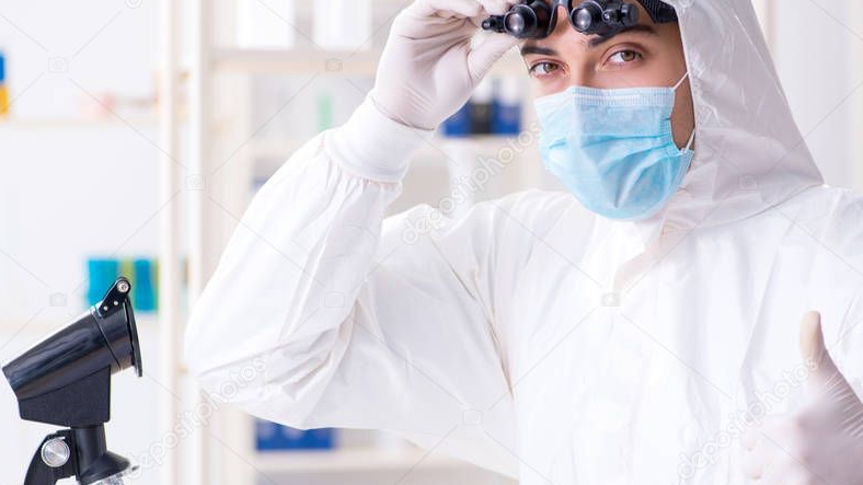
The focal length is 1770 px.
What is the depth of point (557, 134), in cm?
184.0
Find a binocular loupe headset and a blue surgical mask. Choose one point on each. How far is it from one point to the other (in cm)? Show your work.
Binocular loupe headset: at (580, 14), depth ≈ 174.2 cm
Blue surgical mask: at (614, 148), depth ≈ 182.5 cm
Difference in the image plane ≈ 13.3 cm
Depth difference = 182.5 - 174.2 = 8.3 cm
Total distance = √(difference in the image plane² + depth difference²) = √(13.3² + 8.3²) = 15.7 cm
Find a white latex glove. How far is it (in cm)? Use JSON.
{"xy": [825, 450], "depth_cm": 155.6}
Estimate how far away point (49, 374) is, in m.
1.602
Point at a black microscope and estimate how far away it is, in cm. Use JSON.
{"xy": [78, 399], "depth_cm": 160.6}
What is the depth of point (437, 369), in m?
1.925
